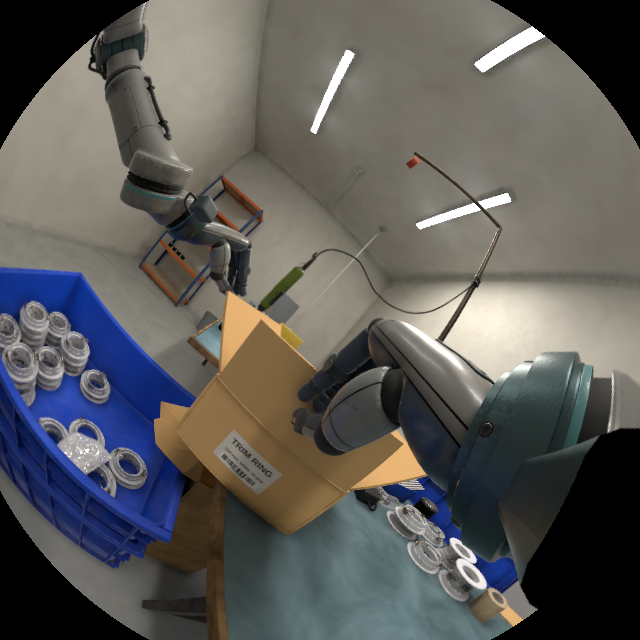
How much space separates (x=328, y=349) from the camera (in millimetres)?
3692

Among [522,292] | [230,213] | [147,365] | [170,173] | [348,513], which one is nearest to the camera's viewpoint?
[170,173]

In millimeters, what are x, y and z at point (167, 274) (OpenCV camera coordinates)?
(-2431, -725, 2847)

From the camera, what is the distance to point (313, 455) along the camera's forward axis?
0.602 feet

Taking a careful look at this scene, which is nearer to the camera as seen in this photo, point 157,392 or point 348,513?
point 348,513

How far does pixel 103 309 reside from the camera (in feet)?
1.41

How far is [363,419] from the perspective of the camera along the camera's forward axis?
7.8 centimetres

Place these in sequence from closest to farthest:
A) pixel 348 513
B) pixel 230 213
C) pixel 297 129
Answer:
pixel 348 513
pixel 297 129
pixel 230 213

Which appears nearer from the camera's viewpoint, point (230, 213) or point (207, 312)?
point (207, 312)

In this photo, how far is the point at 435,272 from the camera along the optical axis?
103.35 inches

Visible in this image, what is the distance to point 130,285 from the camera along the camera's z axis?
5.806ft

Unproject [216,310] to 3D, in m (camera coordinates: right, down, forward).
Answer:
(-1.609, -0.148, 3.140)

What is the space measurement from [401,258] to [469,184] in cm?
176.7

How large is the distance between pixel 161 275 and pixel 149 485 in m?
3.26

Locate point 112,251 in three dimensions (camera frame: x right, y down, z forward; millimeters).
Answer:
(-2675, -883, 1811)

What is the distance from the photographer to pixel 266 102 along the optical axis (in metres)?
1.72

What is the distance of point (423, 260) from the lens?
8.630ft

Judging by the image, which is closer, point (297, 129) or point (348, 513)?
point (348, 513)

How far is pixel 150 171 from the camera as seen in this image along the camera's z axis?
13.3 cm

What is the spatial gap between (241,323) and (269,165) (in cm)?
390.3

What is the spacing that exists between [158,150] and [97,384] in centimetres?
67.1

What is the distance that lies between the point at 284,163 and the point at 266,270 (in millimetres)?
1813

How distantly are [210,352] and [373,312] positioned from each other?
10.624 feet
